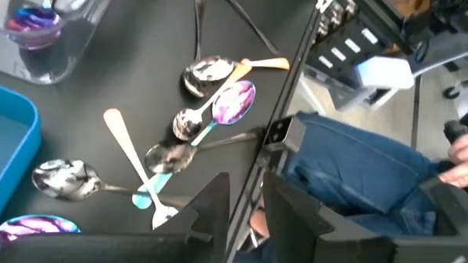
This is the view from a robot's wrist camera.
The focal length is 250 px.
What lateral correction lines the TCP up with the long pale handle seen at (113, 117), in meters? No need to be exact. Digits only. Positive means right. -0.13
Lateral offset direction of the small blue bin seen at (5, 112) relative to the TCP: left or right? left
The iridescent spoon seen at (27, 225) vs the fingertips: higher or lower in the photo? lower
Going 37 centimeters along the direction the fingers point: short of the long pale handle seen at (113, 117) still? no
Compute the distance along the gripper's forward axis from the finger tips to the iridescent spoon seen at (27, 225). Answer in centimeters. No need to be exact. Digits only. 8
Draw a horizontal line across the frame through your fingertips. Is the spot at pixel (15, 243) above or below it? below
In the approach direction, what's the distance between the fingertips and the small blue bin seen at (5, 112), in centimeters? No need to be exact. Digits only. 13
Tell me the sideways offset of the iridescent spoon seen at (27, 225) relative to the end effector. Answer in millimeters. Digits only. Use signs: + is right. -175
